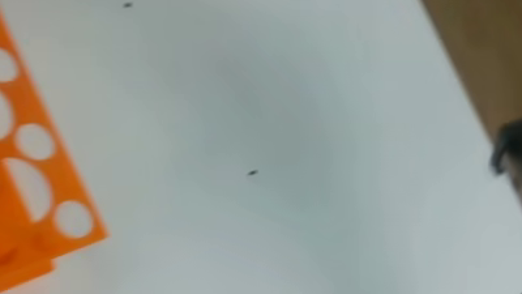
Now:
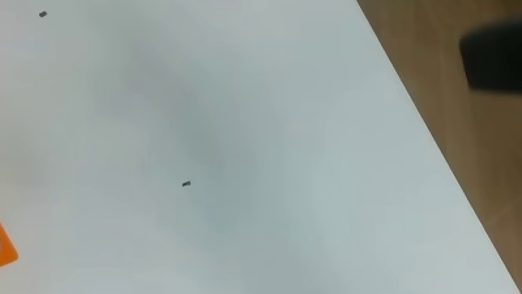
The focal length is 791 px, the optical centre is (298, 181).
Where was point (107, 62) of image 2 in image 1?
[185, 53]
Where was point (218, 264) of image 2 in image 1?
[283, 252]
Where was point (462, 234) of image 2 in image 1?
[517, 234]
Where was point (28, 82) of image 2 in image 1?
[112, 70]
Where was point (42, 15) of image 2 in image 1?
[126, 6]
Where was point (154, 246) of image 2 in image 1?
[224, 231]
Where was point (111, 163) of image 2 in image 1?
[186, 151]
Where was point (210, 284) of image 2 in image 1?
[275, 270]
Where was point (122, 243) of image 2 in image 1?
[195, 227]
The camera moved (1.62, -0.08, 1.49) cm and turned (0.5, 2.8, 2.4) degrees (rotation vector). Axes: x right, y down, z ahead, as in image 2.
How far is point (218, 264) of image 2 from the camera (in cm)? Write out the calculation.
Same point in image 1: (283, 252)
Lens distortion: small
Without the rotation = (283, 252) rotated by (-0.5, -2.8, -2.4) degrees = (247, 260)
Shift in x = 247 - 218 = 29 px
Pixels from centre = 247 - 298 = -51 px
Depth = (focal length · move right - pixels from centre · move ahead) / shift = (791 · 1.62 - (-51) · 1.49) / 29 = (1281.42 - (-75.99)) / 29 = 1357.41 / 29 = 46.8 cm
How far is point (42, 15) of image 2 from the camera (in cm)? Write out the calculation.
Same point in image 1: (126, 6)
Lens distortion: small
Without the rotation = (126, 6) rotated by (-0.5, -2.8, -2.4) degrees = (78, 19)
Shift in x = 78 - 42 = 36 px
Pixels from centre = 78 - 298 = -220 px
Depth = (focal length · move right - pixels from centre · move ahead) / shift = (791 · 1.62 - (-220) · 1.49) / 36 = (1281.42 - (-327.8)) / 36 = 1609.22 / 36 = 44.7 cm
